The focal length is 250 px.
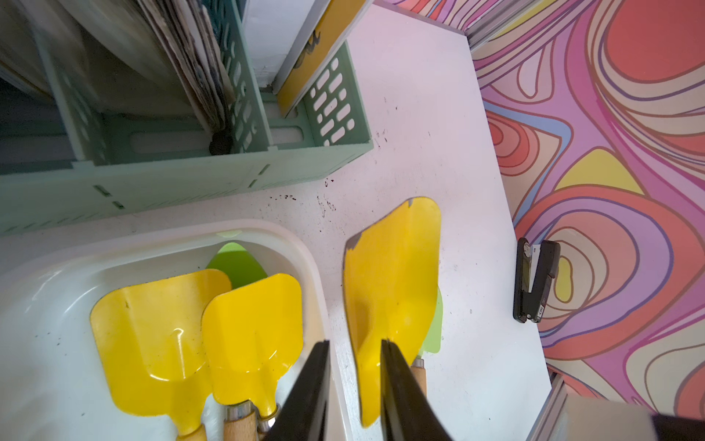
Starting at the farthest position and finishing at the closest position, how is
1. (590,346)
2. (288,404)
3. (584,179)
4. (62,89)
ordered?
(590,346) → (584,179) → (62,89) → (288,404)

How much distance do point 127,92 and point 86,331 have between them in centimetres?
14.7

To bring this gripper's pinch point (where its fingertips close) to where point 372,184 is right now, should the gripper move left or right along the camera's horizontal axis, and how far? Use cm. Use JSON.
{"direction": "right", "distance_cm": 2.4}

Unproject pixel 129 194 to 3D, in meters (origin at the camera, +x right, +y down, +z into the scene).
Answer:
(-0.124, -0.012, 0.136)

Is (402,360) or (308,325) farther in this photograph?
(308,325)

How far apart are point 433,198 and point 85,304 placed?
37.3 cm

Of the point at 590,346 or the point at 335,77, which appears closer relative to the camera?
the point at 335,77

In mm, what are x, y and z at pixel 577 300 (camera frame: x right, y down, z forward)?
(456, 159, 501)

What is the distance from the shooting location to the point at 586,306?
49.1cm

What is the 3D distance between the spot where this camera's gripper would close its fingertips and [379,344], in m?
0.02

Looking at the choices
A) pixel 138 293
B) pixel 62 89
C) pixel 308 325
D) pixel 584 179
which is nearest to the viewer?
pixel 62 89

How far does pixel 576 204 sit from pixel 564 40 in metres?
0.28

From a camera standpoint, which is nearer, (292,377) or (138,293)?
(138,293)

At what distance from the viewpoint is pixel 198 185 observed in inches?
6.22

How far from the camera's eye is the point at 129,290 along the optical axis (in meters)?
0.15

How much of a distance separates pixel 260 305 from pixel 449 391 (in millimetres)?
303

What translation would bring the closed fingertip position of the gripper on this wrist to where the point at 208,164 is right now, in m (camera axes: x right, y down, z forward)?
(-0.077, -0.076, 0.034)

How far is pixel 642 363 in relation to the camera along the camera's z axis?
1.452ft

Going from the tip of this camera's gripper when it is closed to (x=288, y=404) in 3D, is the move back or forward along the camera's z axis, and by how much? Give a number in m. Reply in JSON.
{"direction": "back", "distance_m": 0.031}

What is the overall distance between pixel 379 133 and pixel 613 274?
499 millimetres

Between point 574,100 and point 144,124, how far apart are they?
0.63 metres

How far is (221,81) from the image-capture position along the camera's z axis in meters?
0.15

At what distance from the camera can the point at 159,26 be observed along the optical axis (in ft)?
0.33

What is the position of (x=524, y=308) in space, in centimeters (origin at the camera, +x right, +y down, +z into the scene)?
(31.7, 16.0, 45.8)

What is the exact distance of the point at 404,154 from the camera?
0.35 m

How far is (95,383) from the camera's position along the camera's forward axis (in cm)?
15.4

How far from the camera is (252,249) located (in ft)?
0.68
